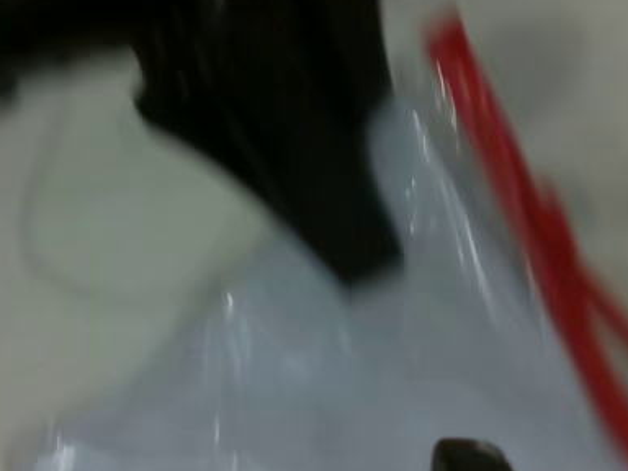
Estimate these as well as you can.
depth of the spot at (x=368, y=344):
31.7 cm
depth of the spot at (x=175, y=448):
31.8 cm
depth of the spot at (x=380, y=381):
31.0 cm
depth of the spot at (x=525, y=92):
35.3 cm
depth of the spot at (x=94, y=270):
36.1 cm
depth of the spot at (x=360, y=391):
31.0 cm
